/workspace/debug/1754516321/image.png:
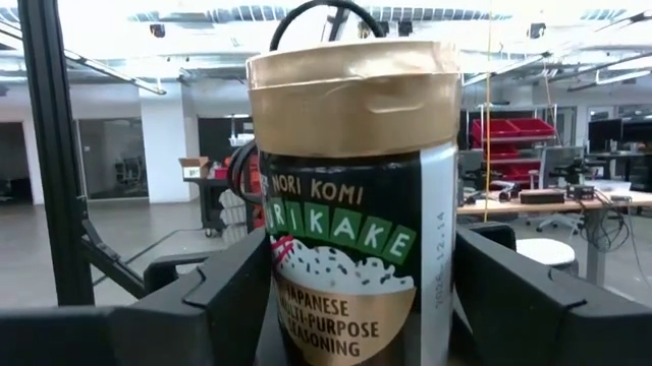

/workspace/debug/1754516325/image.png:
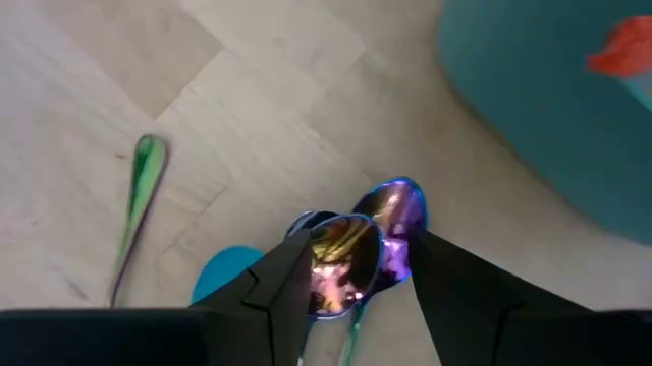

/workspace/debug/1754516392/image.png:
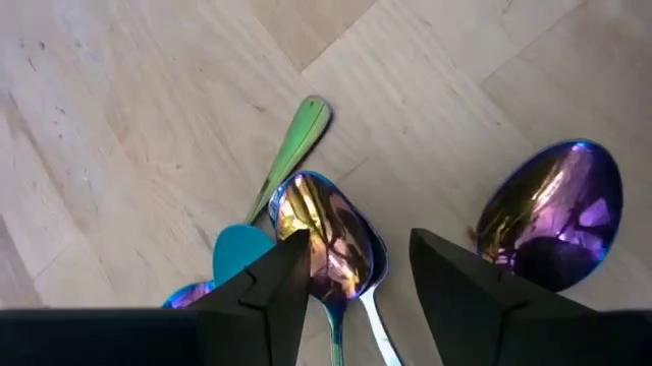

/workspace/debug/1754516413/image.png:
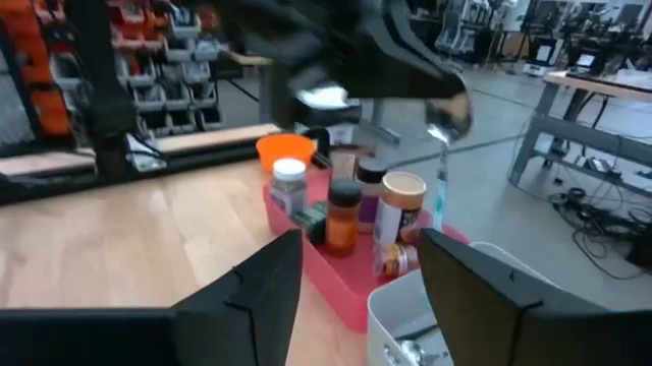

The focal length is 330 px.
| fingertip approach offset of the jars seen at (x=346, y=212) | 30 centimeters |
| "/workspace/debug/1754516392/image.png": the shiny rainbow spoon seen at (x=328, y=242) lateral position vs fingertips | left 1 centimeter |
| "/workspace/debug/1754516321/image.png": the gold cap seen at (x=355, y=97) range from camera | 7 centimeters |
